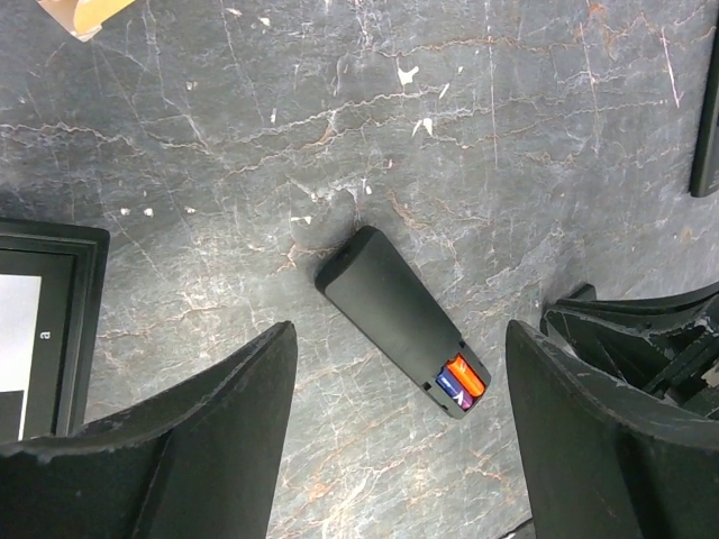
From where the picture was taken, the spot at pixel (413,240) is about 24 centimeters away.
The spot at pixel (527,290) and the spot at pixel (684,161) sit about 19 centimeters from each other.
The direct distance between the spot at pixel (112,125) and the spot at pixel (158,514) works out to 13 centimeters.
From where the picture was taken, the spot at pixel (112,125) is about 16 centimeters away.
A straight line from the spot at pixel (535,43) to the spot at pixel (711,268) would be 39 centimeters long.
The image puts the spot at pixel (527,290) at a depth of 31 centimeters.
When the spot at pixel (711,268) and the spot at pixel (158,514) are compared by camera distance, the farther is the spot at pixel (711,268).
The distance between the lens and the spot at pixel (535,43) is 24 centimeters.
